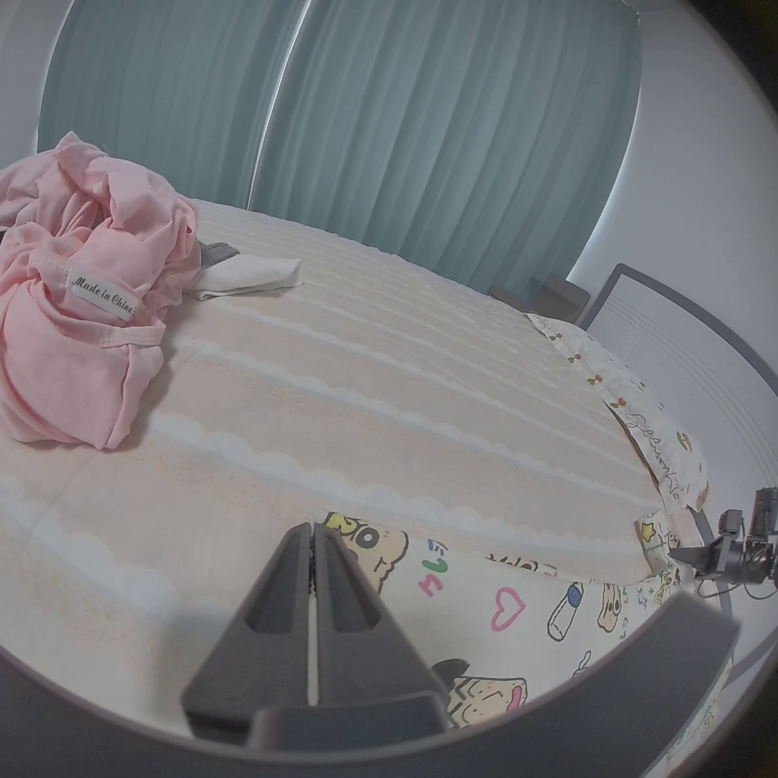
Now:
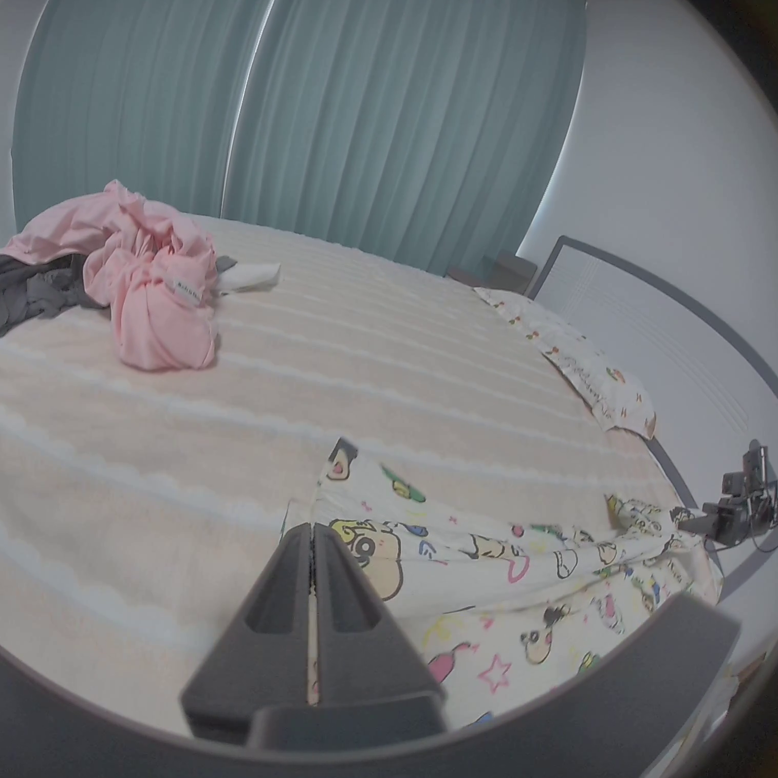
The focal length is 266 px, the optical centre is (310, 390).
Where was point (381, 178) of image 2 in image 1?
[426, 181]
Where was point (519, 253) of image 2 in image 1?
[570, 278]
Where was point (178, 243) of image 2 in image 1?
[115, 209]
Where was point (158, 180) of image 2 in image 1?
[182, 167]
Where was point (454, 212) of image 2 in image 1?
[503, 226]
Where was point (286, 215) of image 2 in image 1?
[319, 213]
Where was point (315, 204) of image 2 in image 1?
[351, 203]
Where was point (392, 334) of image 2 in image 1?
[454, 379]
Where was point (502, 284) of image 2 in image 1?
[553, 311]
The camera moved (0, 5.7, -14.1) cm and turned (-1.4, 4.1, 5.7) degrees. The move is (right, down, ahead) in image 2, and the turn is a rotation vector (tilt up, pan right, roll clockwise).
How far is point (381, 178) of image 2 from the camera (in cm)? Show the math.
In image 1: (426, 181)
Lens distortion: too large to triangulate
Depth by eye ≈ 105.6 cm
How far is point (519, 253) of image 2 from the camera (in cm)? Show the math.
In image 1: (570, 278)
Lens distortion: too large to triangulate
Depth by eye ≈ 118.8 cm
